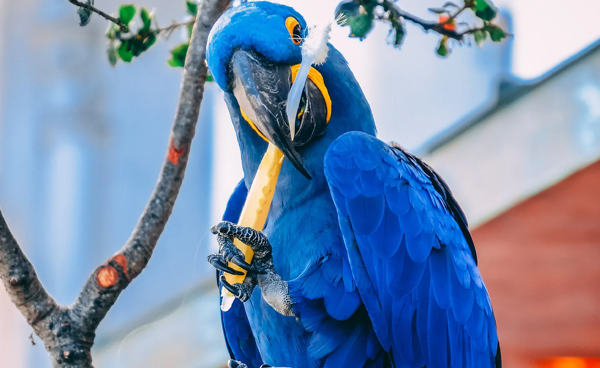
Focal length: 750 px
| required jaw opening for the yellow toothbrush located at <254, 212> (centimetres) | 1.6 |
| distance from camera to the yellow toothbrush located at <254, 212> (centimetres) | 47.9 |
